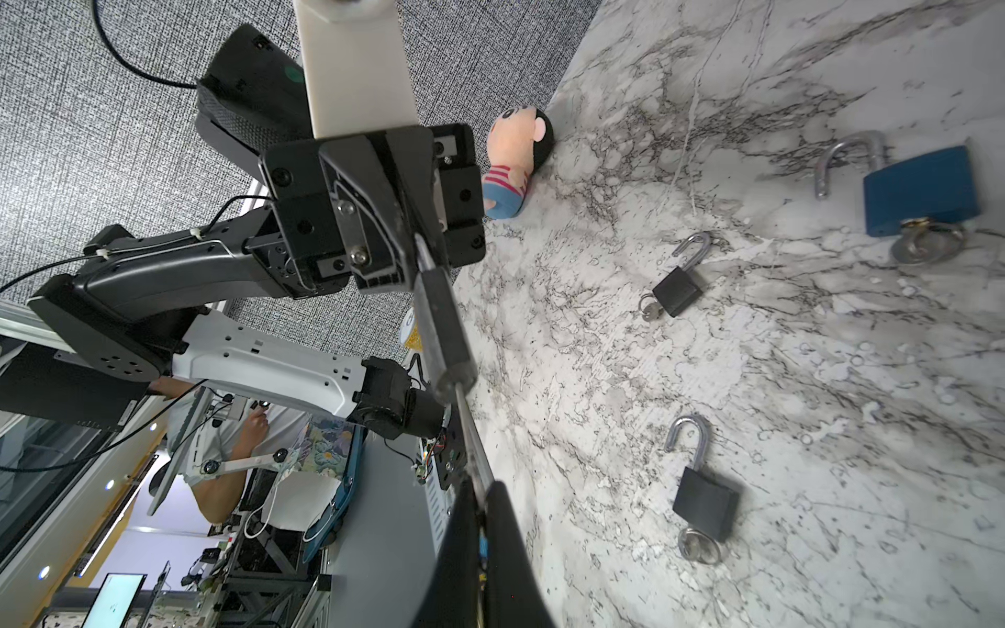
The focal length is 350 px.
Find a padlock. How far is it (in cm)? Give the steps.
Location: (675, 291)
Opposite edges: (666, 311), (708, 233)
Span in the image = √((708 - 666)² + (311 - 233)²) = 89 px
Physical span ≈ 6.8 cm
Depth = focal length × physical span / span in the image = 350 × 6.8 / 89 = 26.7 cm
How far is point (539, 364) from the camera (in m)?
0.41
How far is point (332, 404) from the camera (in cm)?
44.7
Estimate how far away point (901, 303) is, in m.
0.18
